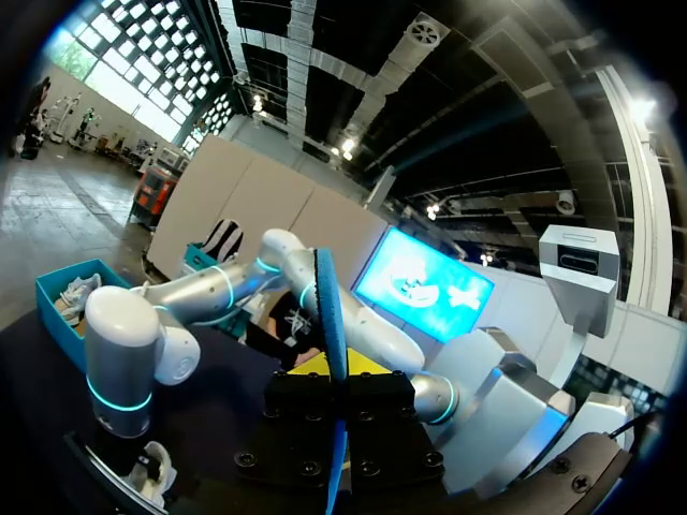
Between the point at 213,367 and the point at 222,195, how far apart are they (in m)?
1.937

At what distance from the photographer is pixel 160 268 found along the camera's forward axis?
6.871 ft

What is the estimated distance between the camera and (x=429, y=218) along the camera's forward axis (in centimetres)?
711.4

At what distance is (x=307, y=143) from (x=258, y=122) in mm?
2144

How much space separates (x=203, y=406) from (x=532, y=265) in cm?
775.3

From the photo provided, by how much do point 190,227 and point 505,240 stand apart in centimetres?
723.3

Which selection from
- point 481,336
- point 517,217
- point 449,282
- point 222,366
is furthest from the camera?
point 517,217

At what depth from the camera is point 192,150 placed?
16.442 ft

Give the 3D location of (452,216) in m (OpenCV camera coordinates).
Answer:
(3.509, -1.481, 6.499)

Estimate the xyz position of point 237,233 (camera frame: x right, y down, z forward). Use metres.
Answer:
(-0.848, -0.241, 1.706)

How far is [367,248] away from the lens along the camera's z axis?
7.058 feet

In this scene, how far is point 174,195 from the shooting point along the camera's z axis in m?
2.067

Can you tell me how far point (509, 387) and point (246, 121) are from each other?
914.2 centimetres

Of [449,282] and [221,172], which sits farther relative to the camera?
[221,172]

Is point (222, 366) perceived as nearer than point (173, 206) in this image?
Yes

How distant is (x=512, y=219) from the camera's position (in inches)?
179.35

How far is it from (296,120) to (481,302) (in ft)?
22.028

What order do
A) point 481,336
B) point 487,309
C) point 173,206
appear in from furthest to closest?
point 487,309 > point 173,206 > point 481,336

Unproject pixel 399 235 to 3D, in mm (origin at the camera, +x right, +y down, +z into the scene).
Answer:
(507, -239, 1930)

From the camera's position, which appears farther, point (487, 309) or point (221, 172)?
point (487, 309)

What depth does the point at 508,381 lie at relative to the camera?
268 mm

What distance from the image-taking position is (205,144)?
2.061 metres

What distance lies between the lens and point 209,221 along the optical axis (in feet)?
6.889
